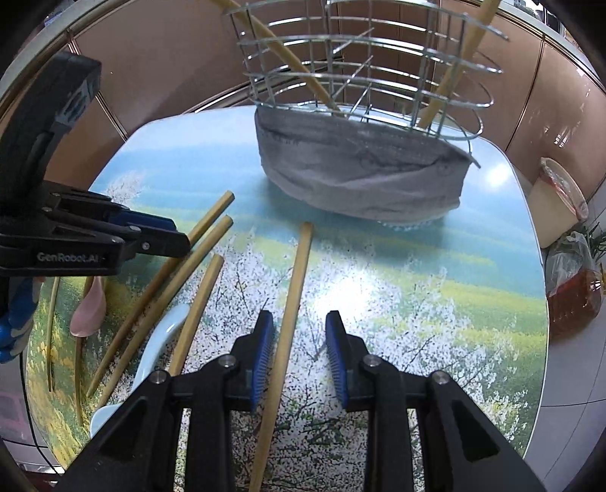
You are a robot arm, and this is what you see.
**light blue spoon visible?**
Yep

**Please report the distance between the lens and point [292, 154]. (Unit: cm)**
About 12.1 cm

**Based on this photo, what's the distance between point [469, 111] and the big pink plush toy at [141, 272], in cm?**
This photo doesn't show any big pink plush toy.

